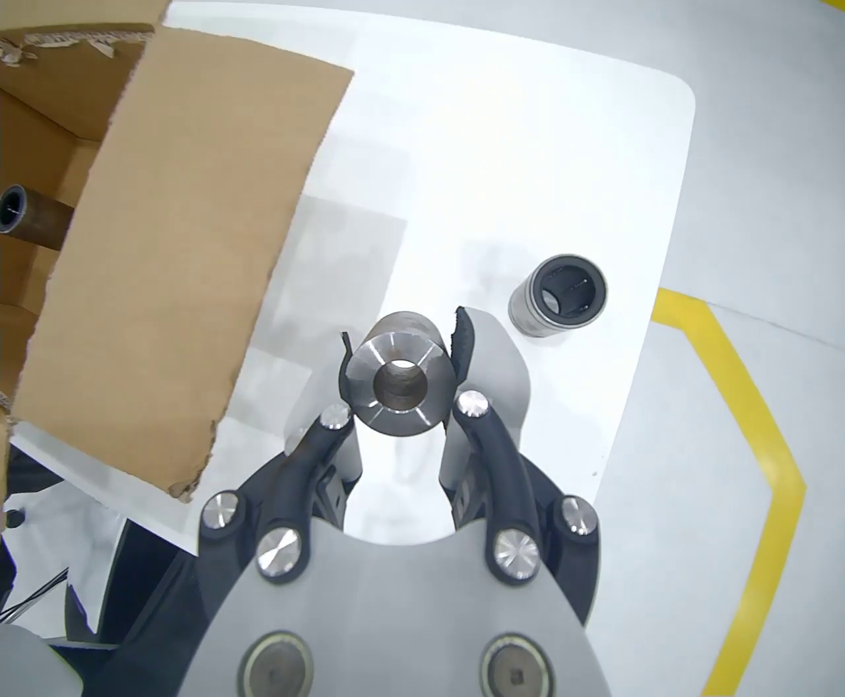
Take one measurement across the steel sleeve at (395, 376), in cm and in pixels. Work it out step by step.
Actual span ≈ 3.3 cm
Edges: (350, 394), (448, 357)
Apparent span = sqrt((448 - 350)^2 + (394 - 357)^2) = 105 px
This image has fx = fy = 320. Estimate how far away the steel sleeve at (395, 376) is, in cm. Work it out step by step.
Distance from the camera = focal length * actual span / apparent span = 320 * 3.3 / 105 = 10.1 cm
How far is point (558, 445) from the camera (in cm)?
26.4
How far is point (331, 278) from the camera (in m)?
0.30
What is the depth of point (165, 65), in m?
0.16
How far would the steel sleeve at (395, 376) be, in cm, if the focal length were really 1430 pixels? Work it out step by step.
Distance from the camera = focal length * actual span / apparent span = 1430 * 3.3 / 105 = 44.9 cm
